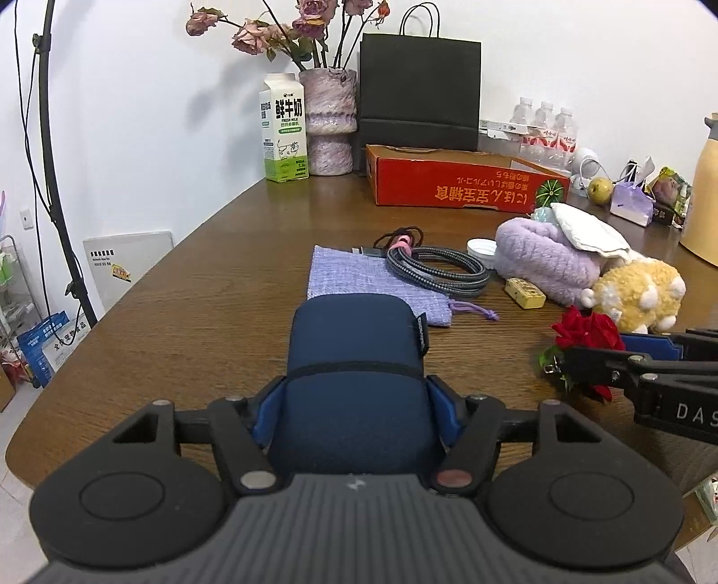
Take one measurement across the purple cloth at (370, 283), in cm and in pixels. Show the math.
Actual span ≈ 10.6 cm
Edge pixels: (310, 270), (448, 300)
Apparent span = √((448 - 310)² + (300 - 270)²) = 141 px
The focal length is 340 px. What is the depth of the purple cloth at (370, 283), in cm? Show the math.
Distance = focal length × actual span / apparent span = 340 × 10.6 / 141 = 25.6 cm
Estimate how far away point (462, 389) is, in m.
0.18
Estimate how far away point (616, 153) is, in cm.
70.4
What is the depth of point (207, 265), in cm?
31.5
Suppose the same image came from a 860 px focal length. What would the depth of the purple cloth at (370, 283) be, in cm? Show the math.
Distance = focal length × actual span / apparent span = 860 × 10.6 / 141 = 64.7 cm
